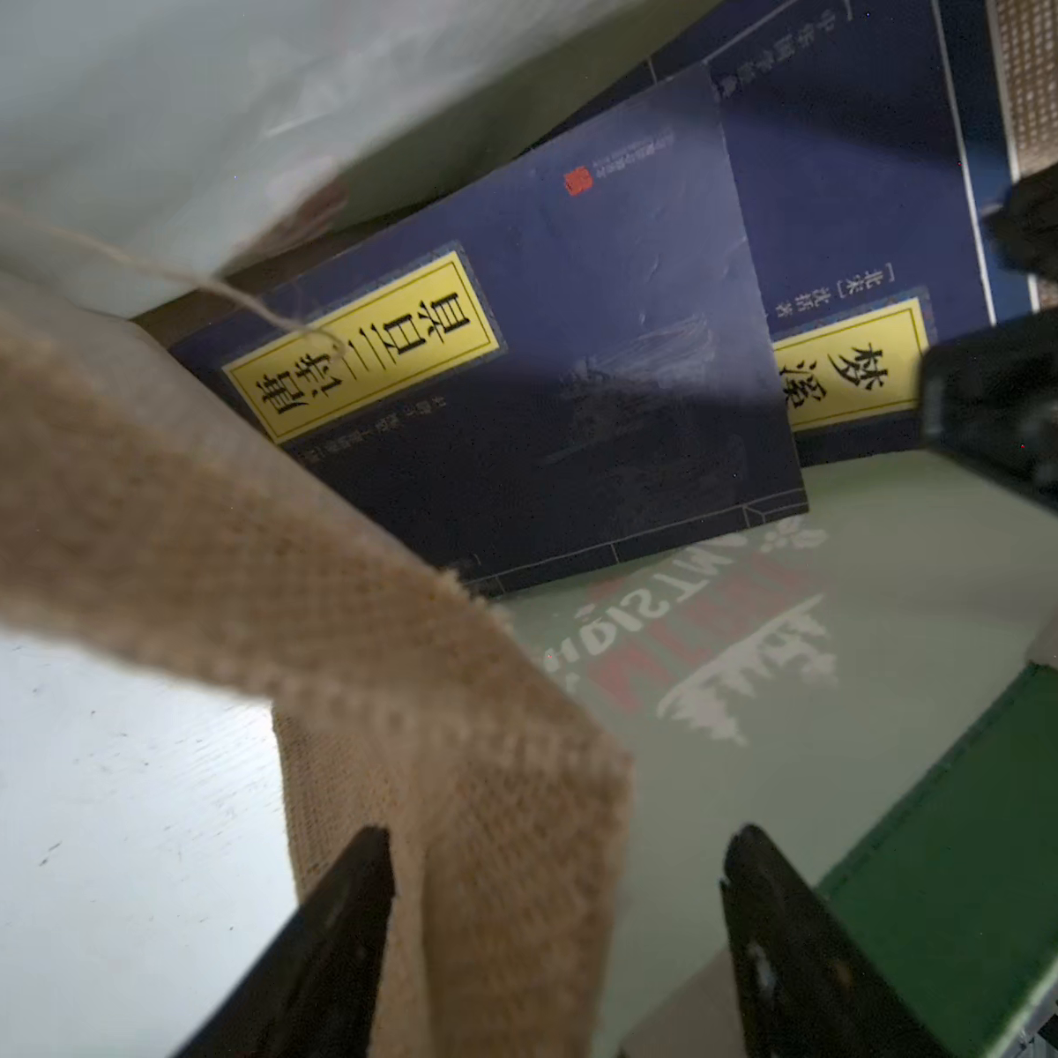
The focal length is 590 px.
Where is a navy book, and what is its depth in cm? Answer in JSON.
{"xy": [538, 409], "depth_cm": 20.1}
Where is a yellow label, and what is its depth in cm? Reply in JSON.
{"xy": [414, 328], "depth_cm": 19.1}
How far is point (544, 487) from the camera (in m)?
0.216
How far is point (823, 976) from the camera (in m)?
0.065
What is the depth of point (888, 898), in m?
0.103
